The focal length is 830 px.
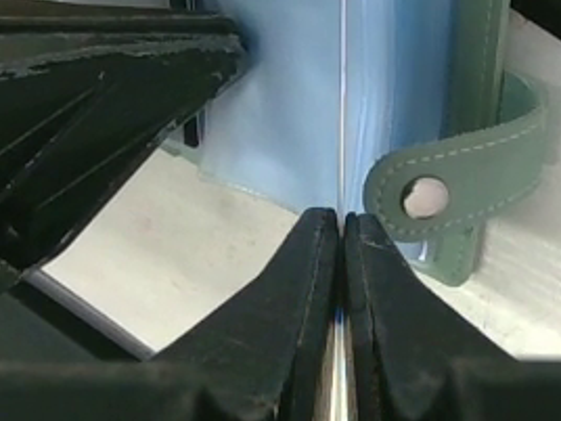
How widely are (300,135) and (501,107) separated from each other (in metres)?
0.06

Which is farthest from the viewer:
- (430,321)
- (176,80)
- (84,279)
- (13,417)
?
(84,279)

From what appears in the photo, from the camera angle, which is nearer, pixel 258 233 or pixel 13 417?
pixel 13 417

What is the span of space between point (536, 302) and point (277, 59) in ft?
0.29

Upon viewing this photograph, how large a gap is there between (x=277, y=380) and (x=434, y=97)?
11.6cm

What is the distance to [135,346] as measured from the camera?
1.168 feet

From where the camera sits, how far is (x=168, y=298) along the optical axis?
318mm

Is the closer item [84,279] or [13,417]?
[13,417]

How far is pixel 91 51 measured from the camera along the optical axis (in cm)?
19.2

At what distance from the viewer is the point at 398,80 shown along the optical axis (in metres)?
0.18

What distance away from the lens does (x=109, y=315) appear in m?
0.36

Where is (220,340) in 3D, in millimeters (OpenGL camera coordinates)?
(-6, -13, -89)

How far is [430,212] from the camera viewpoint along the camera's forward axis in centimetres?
15.1

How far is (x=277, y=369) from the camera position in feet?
0.26

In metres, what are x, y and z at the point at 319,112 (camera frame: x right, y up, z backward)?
(0.010, 0.024, -0.201)

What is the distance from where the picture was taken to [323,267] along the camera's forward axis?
113 millimetres

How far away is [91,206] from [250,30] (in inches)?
2.38

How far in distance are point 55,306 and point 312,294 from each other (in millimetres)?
308

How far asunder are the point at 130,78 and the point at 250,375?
0.14 metres

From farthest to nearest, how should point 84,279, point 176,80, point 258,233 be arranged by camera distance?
point 84,279
point 258,233
point 176,80

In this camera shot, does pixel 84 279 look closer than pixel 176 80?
No

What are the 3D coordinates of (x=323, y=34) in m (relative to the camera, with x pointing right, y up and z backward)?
(0.010, 0.041, -0.187)

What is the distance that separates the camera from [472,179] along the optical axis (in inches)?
6.04
